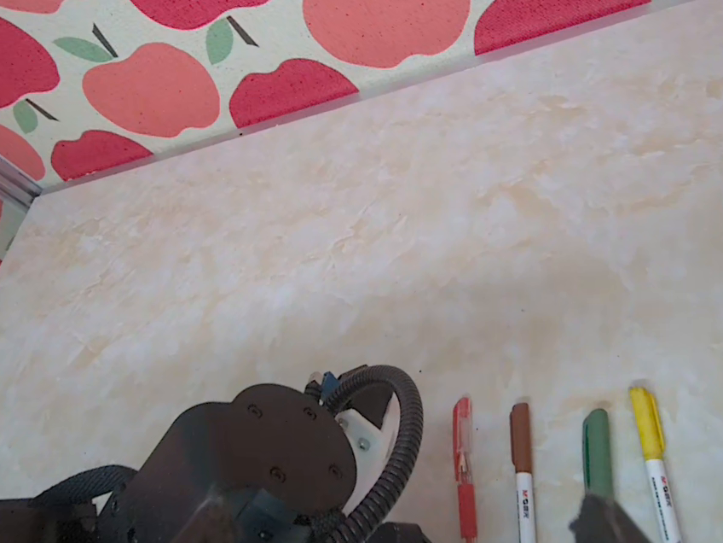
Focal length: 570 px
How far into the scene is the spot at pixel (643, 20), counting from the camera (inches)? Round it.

20 inches.

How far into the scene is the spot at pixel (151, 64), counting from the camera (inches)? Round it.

28 inches.

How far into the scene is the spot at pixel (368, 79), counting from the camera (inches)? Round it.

27 inches.

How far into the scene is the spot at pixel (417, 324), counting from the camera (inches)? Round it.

19 inches.

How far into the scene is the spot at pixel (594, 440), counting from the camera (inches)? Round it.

14 inches.

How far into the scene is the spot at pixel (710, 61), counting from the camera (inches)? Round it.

18 inches.

